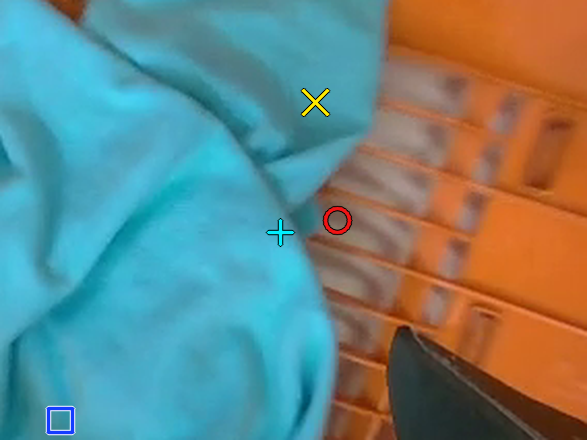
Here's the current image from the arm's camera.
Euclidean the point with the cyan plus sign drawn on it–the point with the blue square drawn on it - 9 cm.
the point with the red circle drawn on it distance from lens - 27 cm.
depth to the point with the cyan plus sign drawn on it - 23 cm.
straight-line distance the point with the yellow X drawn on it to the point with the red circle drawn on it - 4 cm.
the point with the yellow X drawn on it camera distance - 26 cm.
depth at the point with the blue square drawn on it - 24 cm.
